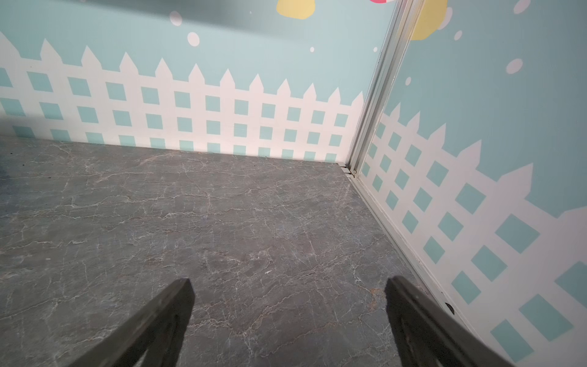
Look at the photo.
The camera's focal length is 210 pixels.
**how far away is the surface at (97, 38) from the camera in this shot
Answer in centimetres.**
Roughly 35.9 centimetres.

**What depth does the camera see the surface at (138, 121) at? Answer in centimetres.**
Roughly 43.6 centimetres.

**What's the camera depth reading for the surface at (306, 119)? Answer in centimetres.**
Roughly 49.6 centimetres.

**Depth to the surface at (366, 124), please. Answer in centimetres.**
Roughly 49.5 centimetres.

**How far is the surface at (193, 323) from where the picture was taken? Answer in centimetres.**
Roughly 19.0 centimetres.

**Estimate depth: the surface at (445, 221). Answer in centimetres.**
Roughly 32.2 centimetres.

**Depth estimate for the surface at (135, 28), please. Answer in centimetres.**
Roughly 36.2 centimetres.

